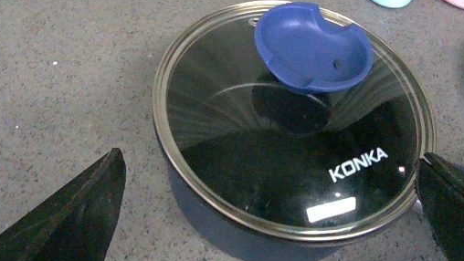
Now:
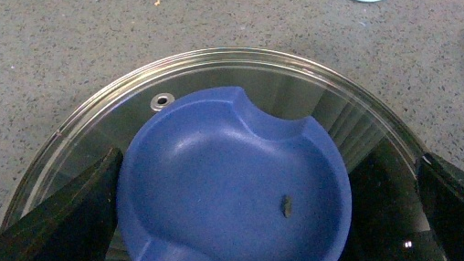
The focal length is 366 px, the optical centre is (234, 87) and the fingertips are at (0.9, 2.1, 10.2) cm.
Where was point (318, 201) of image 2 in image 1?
[355, 61]
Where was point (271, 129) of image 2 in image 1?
[331, 27]
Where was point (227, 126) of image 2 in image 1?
[308, 21]
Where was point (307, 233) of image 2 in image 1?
[348, 73]
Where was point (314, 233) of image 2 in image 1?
[350, 73]
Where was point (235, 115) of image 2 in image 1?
[312, 17]
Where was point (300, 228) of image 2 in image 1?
[344, 71]
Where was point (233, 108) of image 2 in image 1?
[312, 13]
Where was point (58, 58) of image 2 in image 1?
[148, 8]
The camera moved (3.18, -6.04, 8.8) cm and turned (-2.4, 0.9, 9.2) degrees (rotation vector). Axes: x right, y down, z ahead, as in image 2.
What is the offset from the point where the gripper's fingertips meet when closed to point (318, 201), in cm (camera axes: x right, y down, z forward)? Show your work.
In image 1: (355, 61)
Lens distortion: small
With the camera's turn undone = (355, 61) rotated by (2.4, -0.9, -9.2) degrees = (342, 27)
Disparity in y = 27 - 201 = -174 px
Pixels from centre = 27 - 87 = -60 px
Depth = (focal length · move down - pixels from centre · move ahead) / disparity = (366 · (-6.04) - (-60) · 8.8) / (-174) = (-2210.64 - (-528)) / (-174) = -1682.64 / (-174) = 9.7 cm
Right of the camera = (x - centre x) · depth / focal length = (318 - 234) · 9.7 / 366 = 2.2 cm
Down from the camera = (y - centre y) · depth / focal length = (201 - 87) · 9.7 / 366 = 3.0 cm
From the fingertips = (right, down, depth) - fingertips = (2.2, 3.0, 9.7) - (0.9, 2.1, 10.2) = (1.3, 0.9, -0.5) cm
Would closing now pinch that exact spot? yes
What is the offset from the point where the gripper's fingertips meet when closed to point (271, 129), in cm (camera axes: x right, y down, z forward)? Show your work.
In image 1: (331, 27)
Lens distortion: small
With the camera's turn undone = (331, 27) rotated by (2.4, -0.9, -9.2) degrees = (314, -3)
Disparity in y = -3 - 129 = -132 px
Pixels from centre = -3 - 87 = -90 px
Depth = (focal length · move down - pixels from centre · move ahead) / disparity = (366 · (-6.04) - (-90) · 8.8) / (-132) = (-2210.64 - (-792)) / (-132) = -1418.64 / (-132) = 10.7 cm
Right of the camera = (x - centre x) · depth / focal length = (271 - 234) · 10.7 / 366 = 1.1 cm
Down from the camera = (y - centre y) · depth / focal length = (129 - 87) · 10.7 / 366 = 1.2 cm
From the fingertips = (right, down, depth) - fingertips = (1.1, 1.2, 10.7) - (0.9, 2.1, 10.2) = (0.2, -0.9, 0.5) cm
Would closing now pinch that exact spot? maybe
